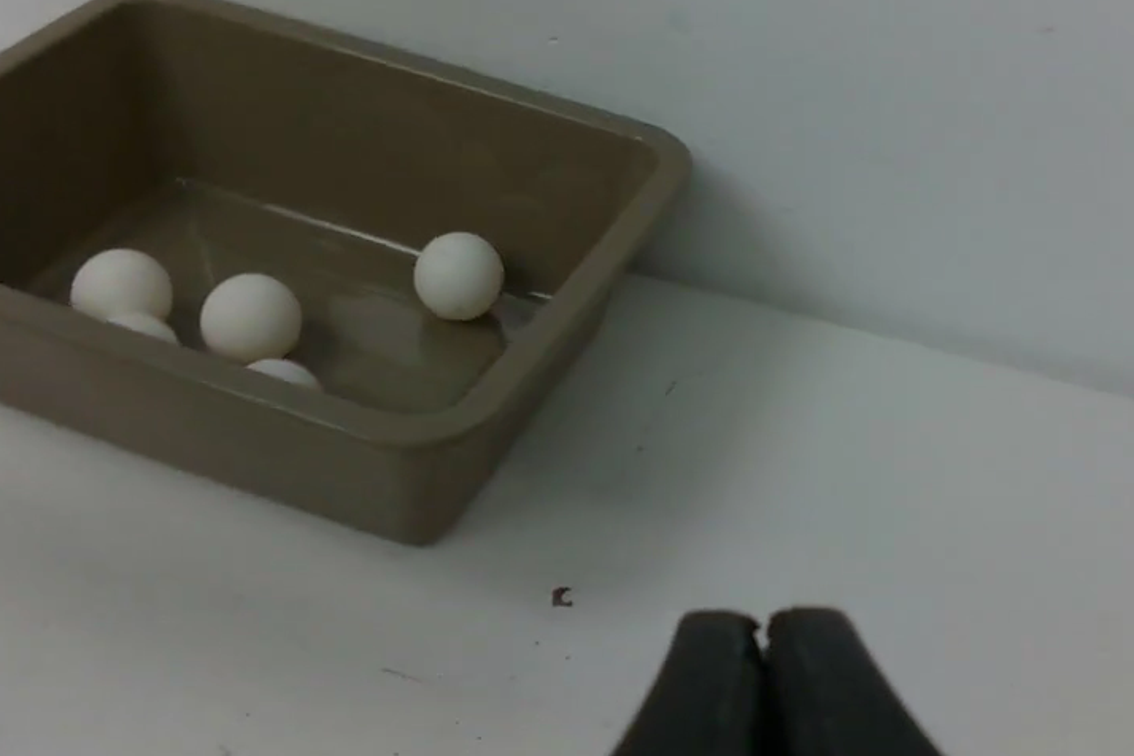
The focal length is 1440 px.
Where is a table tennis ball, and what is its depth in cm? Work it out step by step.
Pixel: (461, 259)
Endpoints: (413, 276), (502, 276)
Apparent size = 502 - 413 = 89 px
Real size ≈ 3.9 cm
Distance from the camera = focal length * real size / apparent size = 1440 * 3.9 / 89 = 63.1 cm
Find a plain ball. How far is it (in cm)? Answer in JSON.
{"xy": [123, 280], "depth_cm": 61.0}
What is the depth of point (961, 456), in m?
0.62
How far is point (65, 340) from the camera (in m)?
0.51
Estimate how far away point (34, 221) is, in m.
0.66
